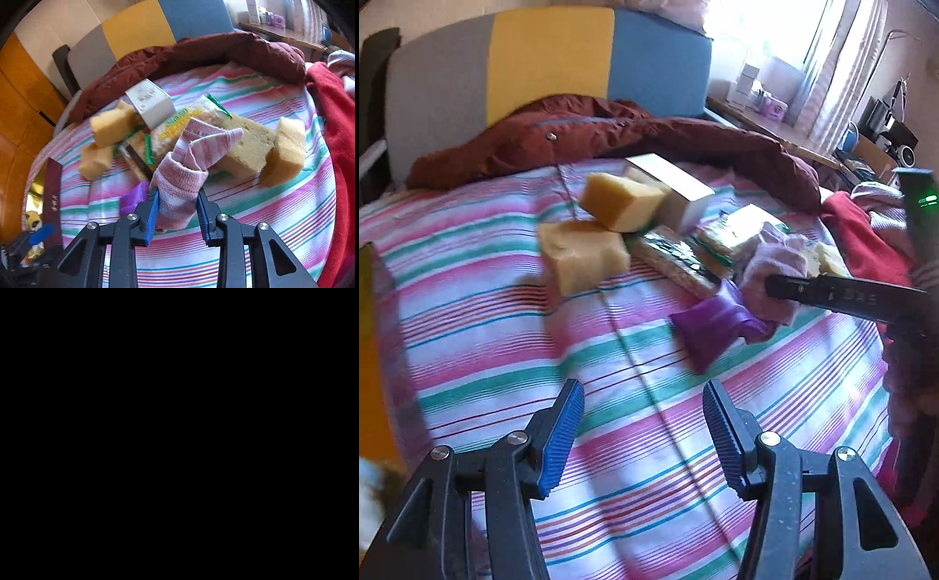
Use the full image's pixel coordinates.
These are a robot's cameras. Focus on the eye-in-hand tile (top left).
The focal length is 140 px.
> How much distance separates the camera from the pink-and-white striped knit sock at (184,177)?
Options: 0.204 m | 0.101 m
0.101 m
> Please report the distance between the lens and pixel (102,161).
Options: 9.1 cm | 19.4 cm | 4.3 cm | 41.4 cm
19.4 cm
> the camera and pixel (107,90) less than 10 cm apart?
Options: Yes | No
No
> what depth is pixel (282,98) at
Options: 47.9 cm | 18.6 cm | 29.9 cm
18.6 cm
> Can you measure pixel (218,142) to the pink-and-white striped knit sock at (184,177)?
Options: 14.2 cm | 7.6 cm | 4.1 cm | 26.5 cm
4.1 cm
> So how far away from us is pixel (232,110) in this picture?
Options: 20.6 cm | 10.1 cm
20.6 cm
